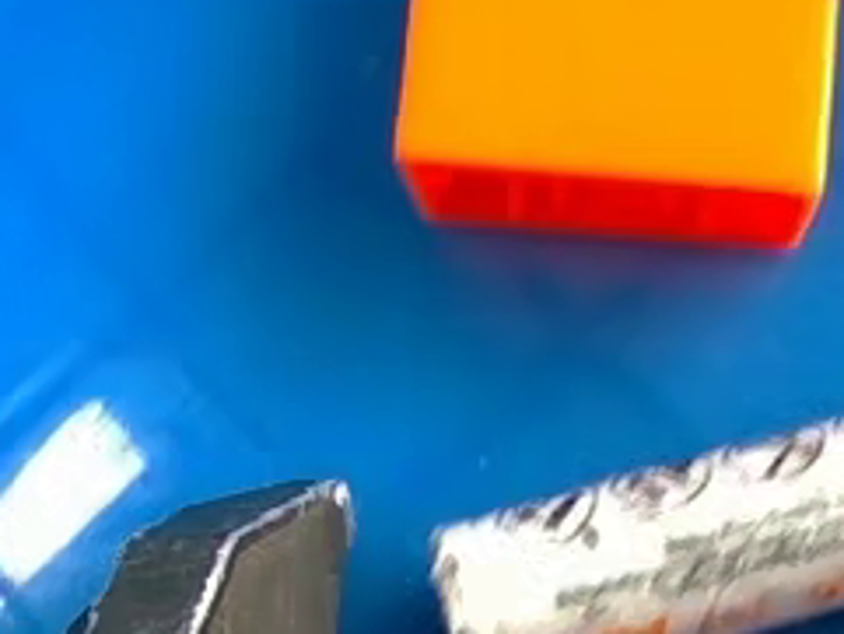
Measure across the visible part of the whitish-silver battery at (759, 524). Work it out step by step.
True size ≈ 1.4 cm
Opposite edges: (738, 446), (787, 625)
Apparent size = √((787 − 738)² + (625 − 446)²) = 186 px
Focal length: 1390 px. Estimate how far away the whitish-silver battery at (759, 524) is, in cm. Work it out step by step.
Depth = focal length × true size / apparent size = 1390 × 1.4 / 186 = 10.5 cm
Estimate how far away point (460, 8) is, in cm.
9.9
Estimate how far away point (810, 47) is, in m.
0.099
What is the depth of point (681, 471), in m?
0.101
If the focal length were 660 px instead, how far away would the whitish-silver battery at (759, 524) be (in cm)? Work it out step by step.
Depth = focal length × true size / apparent size = 660 × 1.4 / 186 = 5.0 cm
